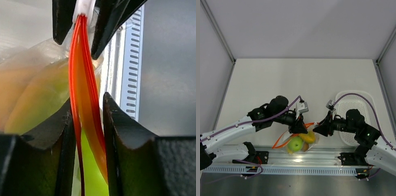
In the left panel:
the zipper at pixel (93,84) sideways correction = right 0.2 centimetres
